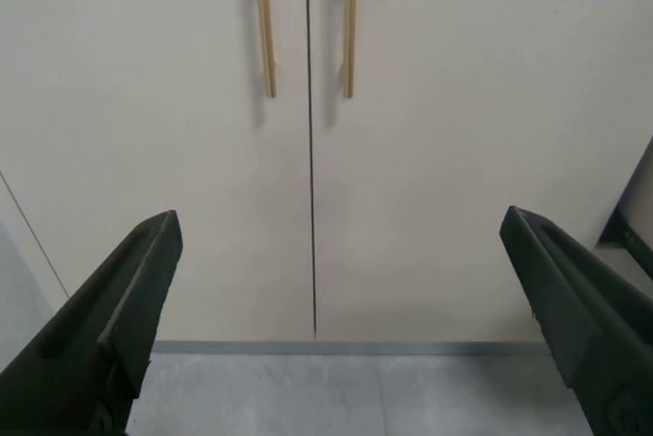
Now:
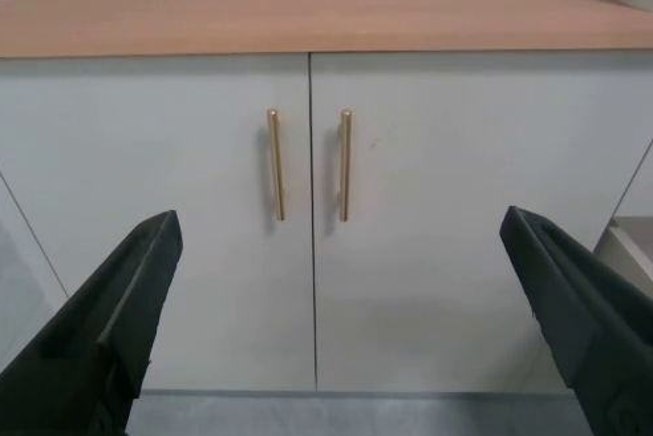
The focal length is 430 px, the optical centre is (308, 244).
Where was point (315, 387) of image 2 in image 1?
[314, 337]
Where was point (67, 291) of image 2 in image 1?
[23, 209]
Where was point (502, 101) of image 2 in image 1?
out of view
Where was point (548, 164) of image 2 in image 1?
[597, 23]
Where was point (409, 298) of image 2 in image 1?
[424, 216]
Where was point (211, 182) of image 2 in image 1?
[187, 50]
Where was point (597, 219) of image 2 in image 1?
[651, 106]
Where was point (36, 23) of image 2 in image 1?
out of view
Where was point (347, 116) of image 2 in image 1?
out of view
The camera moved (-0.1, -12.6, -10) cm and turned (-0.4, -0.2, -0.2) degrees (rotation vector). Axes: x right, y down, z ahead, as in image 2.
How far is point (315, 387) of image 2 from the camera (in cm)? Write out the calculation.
In image 1: (314, 337)
Lens distortion: small
With the camera's turn undone = (314, 337) rotated by (0.4, 0.2, 0.2) degrees = (315, 334)
Disparity in y = 334 − 387 = -53 px
Pixels from centre = 334 − 244 = 90 px
Depth = (focal length × move down − pixels from centre × move ahead) ÷ disparity = (430 × (-12.6) − 90 × (-10)) ÷ (-53) = (-5418 − (-900)) ÷ (-53) = -4518 ÷ (-53) = 85.2 cm
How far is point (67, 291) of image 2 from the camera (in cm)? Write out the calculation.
In image 1: (23, 209)
Lens distortion: small
With the camera's turn undone = (23, 209) rotated by (0.4, 0.2, 0.2) degrees = (25, 205)
Disparity in y = 205 − 291 = -86 px
Pixels from centre = 205 − 244 = -39 px
Depth = (focal length × move down − pixels from centre × move ahead) ÷ disparity = (430 × (-12.6) − (-39) × (-10)) ÷ (-86) = (-5418 − 390) ÷ (-86) = -5808 ÷ (-86) = 67.5 cm
